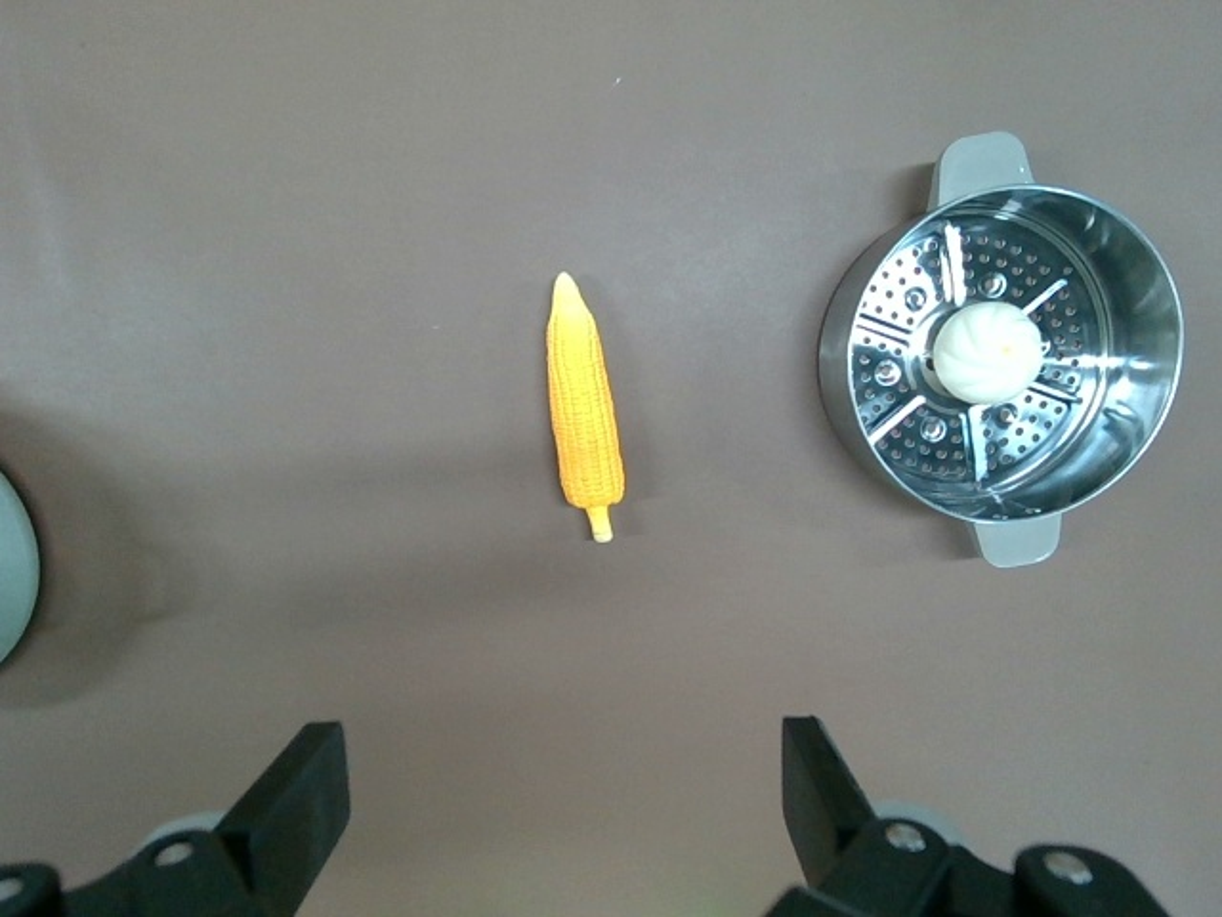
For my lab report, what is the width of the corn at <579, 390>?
It measures about 4.7 cm.

